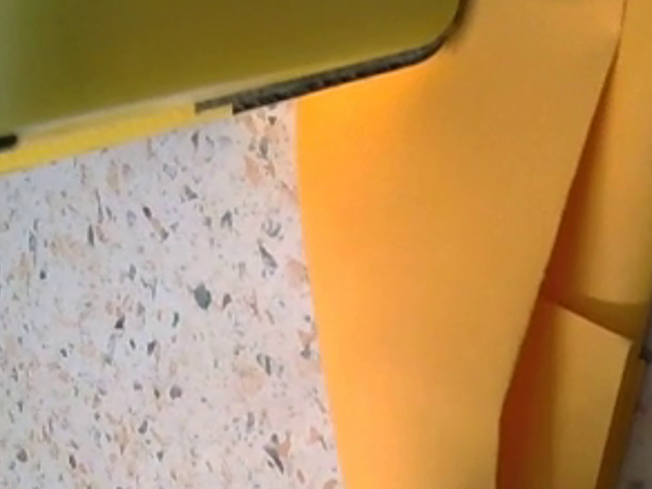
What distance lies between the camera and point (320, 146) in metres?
0.096

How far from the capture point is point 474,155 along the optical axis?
81mm

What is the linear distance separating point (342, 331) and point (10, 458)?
0.106 m

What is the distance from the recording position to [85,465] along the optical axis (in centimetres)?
15.1

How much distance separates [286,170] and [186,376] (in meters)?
0.037

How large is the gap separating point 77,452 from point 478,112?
0.103 meters

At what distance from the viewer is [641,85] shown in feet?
0.228

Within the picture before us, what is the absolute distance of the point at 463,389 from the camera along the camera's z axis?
0.083 meters

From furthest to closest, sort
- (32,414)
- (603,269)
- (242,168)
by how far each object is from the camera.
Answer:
(32,414), (242,168), (603,269)

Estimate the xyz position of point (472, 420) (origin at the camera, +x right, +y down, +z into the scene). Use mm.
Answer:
(14, 17, 82)

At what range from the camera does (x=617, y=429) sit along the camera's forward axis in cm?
7.4

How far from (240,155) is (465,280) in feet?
0.138

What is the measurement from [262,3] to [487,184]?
3.1 centimetres

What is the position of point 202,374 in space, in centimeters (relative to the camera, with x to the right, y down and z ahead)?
(-1.7, 1.8, 12.3)

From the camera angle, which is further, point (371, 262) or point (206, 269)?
point (206, 269)

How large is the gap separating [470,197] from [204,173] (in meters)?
0.048

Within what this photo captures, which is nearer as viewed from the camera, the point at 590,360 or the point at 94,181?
the point at 590,360

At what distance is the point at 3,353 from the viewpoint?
6.77 inches

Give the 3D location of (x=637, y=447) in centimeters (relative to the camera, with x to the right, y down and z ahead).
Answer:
(2.7, 1.8, 7.4)

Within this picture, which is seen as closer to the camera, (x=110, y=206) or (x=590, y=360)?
(x=590, y=360)

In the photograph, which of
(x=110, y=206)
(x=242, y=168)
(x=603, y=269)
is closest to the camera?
(x=603, y=269)

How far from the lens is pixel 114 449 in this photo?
0.142m

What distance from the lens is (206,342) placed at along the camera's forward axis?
0.122m
